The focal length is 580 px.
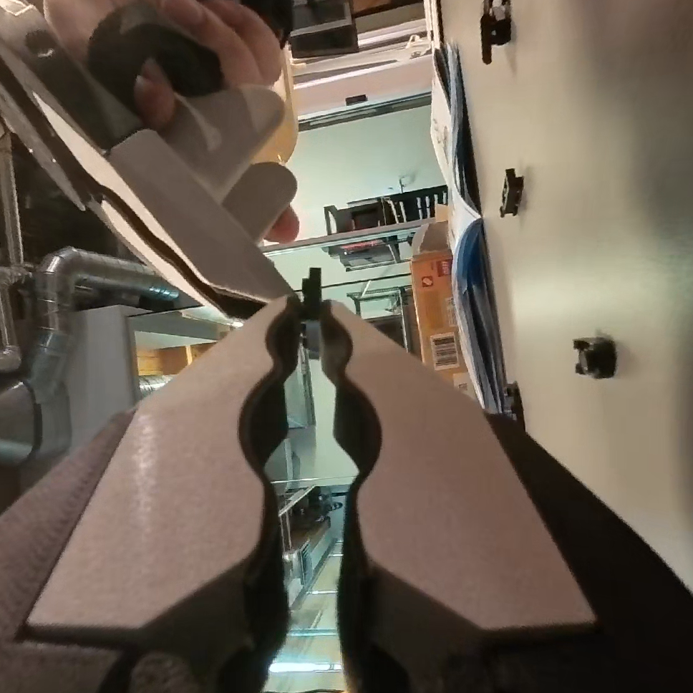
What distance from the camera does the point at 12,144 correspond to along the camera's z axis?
328.2 cm

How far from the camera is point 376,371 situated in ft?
0.35

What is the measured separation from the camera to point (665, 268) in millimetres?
93

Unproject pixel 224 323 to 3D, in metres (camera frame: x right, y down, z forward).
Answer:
(-0.959, -0.161, 4.404)

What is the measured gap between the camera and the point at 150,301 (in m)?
3.92

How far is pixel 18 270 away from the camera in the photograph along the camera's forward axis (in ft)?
9.50

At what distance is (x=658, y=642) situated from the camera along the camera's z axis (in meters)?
0.06

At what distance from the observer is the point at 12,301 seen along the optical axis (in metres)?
3.05

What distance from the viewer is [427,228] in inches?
21.26

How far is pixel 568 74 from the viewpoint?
135 mm

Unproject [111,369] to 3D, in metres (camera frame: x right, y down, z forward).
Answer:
(-1.304, 0.140, 3.098)
